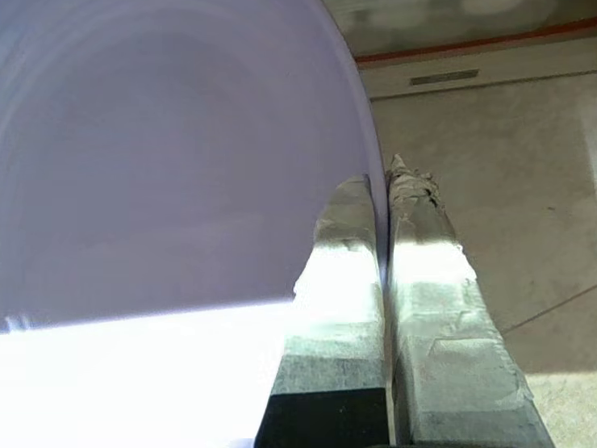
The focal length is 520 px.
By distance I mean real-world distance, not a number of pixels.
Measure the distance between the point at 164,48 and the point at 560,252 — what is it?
1.836 ft

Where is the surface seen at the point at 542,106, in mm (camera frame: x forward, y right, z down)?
(603, 293, -141)

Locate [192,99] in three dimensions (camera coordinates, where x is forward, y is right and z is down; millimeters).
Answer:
(175, -35, -41)

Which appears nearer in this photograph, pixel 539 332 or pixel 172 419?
pixel 172 419

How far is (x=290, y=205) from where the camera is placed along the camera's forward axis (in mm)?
156

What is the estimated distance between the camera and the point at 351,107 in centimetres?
13.2

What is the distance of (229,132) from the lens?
16.8cm

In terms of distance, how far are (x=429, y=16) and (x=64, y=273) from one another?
40.8 cm

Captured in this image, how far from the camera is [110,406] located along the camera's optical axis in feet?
0.600

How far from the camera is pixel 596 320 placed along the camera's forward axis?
58.9cm

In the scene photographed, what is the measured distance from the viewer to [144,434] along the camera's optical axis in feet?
0.579

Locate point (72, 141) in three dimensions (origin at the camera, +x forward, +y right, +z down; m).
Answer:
(0.196, -0.083, -0.030)

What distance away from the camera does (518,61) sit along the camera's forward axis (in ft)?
1.688

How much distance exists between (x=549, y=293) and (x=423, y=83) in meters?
0.291

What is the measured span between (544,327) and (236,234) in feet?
1.805

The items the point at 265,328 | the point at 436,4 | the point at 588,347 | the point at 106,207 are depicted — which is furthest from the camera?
the point at 588,347

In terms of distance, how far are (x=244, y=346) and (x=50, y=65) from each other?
0.124 metres

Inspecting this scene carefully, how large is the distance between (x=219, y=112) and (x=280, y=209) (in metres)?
0.039

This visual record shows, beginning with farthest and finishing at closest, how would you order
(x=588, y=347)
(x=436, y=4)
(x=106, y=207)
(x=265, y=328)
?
(x=588, y=347) → (x=436, y=4) → (x=106, y=207) → (x=265, y=328)

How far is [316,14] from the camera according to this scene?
0.420ft

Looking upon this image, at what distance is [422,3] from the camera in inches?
17.79

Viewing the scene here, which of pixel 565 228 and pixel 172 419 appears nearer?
pixel 172 419

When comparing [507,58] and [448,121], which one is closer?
[507,58]
